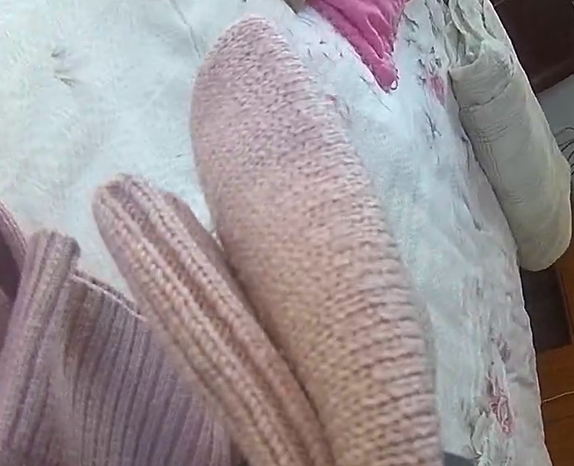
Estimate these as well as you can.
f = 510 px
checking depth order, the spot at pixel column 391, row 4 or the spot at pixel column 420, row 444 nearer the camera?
the spot at pixel column 420, row 444
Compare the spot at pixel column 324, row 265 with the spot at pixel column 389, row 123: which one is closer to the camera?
the spot at pixel column 324, row 265
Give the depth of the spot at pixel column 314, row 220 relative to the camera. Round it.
8 cm
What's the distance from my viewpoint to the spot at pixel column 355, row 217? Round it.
8 cm
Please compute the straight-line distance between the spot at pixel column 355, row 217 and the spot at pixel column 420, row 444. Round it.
4 cm
